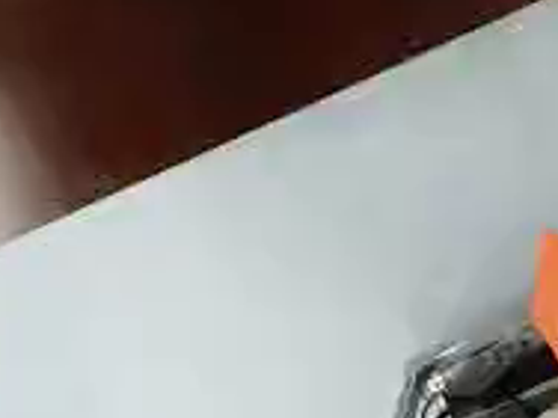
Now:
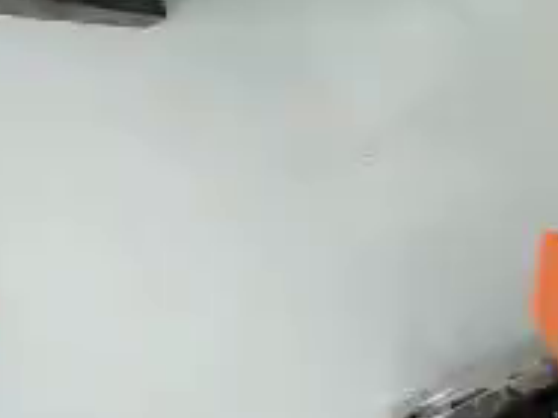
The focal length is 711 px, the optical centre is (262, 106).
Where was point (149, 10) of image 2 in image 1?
hidden
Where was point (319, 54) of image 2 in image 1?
[385, 179]
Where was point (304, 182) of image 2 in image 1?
[373, 302]
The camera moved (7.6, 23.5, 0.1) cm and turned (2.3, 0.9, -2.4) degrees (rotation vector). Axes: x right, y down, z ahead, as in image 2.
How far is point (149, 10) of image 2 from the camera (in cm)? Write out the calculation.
Match in image 1: hidden, so can't triangulate
Depth ≈ 106.4 cm
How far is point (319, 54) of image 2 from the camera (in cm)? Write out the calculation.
Match in image 1: (385, 179)
Lens distortion: small
Without the rotation = (385, 179) rotated by (-2.3, -0.9, 2.4) degrees = (370, 213)
Shift in y = 213 - 54 = 159 px
Pixels from centre = 213 - 106 = 107 px
Depth = (focal length * move down - pixels from centre * move ahead) / shift = (711 * 23.5 - 107 * 0.1) / 159 = (16708.5 - 10.7) / 159 = 16697.8 / 159 = 105.0 cm
